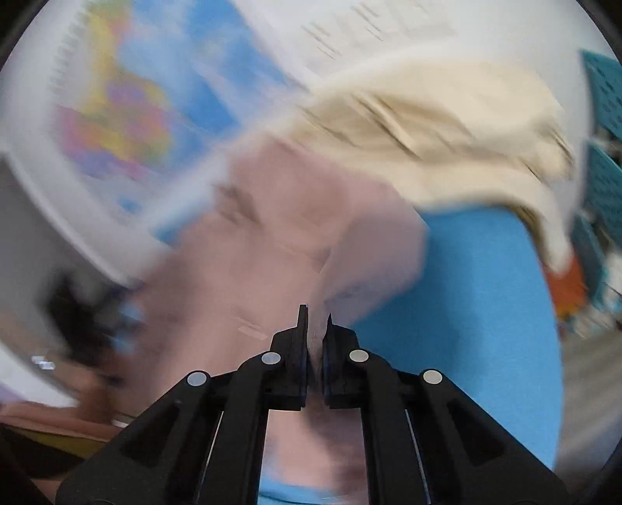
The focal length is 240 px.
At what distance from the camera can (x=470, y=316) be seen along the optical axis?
0.195 metres

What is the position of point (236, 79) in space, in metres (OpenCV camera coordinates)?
(-0.130, -0.307, 0.334)

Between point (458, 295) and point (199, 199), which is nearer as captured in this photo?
point (458, 295)

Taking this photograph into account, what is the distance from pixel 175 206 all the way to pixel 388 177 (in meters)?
0.633

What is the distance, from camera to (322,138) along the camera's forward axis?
339 mm

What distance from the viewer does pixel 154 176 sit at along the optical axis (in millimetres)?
568

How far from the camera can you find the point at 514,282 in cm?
18.2

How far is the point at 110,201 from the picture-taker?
691 mm

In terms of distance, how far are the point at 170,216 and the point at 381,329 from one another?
0.726m

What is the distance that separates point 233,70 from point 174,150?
269 mm

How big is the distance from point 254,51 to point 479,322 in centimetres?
48.8

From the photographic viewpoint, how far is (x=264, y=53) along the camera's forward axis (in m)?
0.291

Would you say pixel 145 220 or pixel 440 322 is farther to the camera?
pixel 145 220

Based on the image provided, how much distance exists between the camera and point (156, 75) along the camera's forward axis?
0.328m

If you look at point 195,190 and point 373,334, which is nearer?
point 373,334

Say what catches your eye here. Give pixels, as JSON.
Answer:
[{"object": "pink jacket", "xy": [272, 249]}]

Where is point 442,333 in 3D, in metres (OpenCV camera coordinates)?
(0.130, 0.081, 0.203)

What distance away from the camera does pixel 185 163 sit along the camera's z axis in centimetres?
51.7
